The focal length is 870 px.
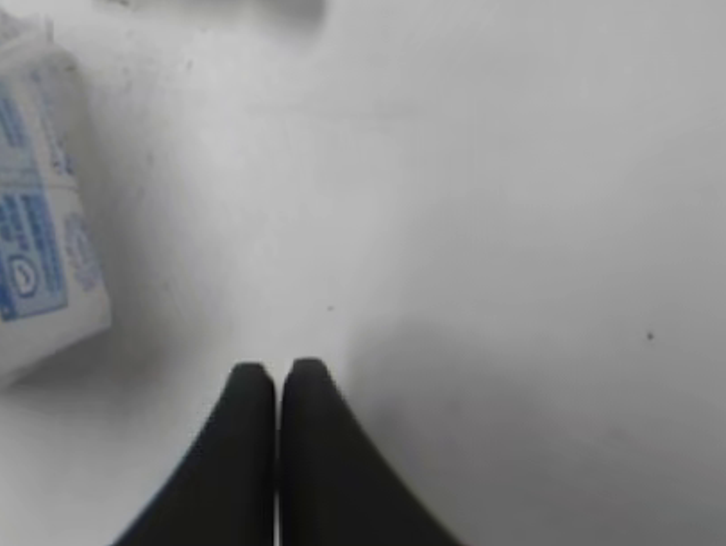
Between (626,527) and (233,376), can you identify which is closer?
(233,376)

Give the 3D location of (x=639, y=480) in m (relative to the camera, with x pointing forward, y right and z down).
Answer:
(0.167, 0.050, 0.038)

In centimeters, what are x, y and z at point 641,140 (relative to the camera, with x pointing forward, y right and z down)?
(16.4, 5.0, -2.4)

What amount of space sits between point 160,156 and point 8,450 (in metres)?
0.065

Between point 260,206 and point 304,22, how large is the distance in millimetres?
35

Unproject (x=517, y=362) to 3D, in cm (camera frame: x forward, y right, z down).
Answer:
(16.6, 2.8, 1.6)

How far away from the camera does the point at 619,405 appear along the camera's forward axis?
16.6 cm

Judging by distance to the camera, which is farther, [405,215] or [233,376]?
[405,215]

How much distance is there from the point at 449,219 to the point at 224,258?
43mm

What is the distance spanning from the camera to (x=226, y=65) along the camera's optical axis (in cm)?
16.3

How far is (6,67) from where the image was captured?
14.0cm

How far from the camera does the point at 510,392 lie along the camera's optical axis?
0.166 metres

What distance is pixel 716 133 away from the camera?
0.163 meters

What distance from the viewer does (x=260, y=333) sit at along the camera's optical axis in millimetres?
166

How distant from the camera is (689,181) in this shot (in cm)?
16.4

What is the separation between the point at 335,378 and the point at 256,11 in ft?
0.231

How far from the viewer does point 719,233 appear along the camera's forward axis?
0.164 m

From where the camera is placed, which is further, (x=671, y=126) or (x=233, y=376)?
(x=671, y=126)

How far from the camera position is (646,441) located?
0.167 m

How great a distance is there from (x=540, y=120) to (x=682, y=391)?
55mm

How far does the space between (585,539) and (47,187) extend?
0.381 feet
